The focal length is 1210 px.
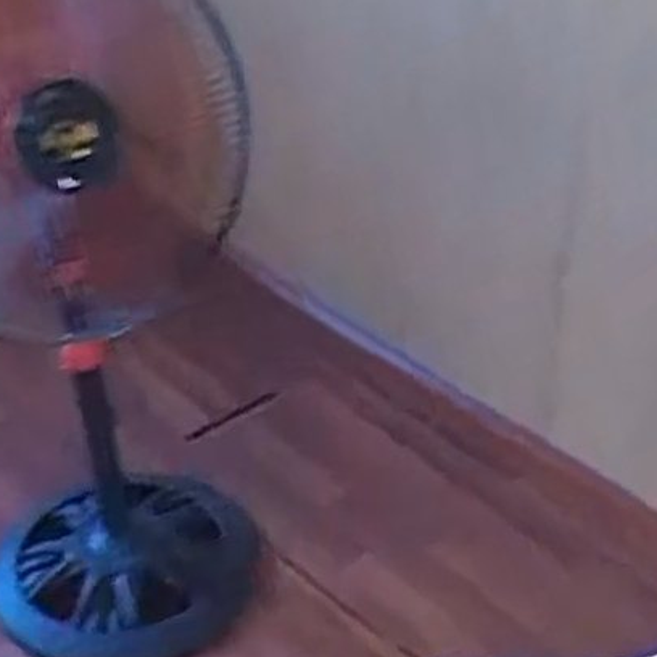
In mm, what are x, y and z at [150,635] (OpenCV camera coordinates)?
(-252, 435, 1691)

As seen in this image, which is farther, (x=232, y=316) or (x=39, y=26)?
(x=232, y=316)

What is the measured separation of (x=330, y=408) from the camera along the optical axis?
2.10m

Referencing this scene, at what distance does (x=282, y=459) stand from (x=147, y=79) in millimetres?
685

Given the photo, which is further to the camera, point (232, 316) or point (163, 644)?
point (232, 316)

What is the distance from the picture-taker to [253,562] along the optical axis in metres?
1.76

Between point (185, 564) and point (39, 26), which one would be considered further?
point (185, 564)

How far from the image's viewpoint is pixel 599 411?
1.85 metres

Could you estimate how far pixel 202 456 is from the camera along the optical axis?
2021 millimetres

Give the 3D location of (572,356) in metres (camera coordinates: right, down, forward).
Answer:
(0.363, 0.042, 1.799)

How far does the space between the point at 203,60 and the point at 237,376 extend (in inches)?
25.25

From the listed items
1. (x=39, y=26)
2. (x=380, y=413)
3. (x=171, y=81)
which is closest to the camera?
(x=39, y=26)

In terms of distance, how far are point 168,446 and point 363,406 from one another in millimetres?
343

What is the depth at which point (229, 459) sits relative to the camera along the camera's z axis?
1995mm

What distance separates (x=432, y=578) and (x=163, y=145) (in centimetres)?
80.0

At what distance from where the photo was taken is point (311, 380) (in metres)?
2.17

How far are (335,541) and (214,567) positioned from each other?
0.25m

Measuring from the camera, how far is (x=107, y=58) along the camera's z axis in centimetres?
150.4

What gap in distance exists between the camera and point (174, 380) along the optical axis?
2081 millimetres

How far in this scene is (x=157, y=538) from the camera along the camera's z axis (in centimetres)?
178.8

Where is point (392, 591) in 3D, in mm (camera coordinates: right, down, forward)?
(103, 427, 1936)

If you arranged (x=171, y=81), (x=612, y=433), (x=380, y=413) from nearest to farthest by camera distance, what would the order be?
(x=171, y=81)
(x=612, y=433)
(x=380, y=413)

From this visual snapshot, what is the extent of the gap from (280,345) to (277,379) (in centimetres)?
6.1
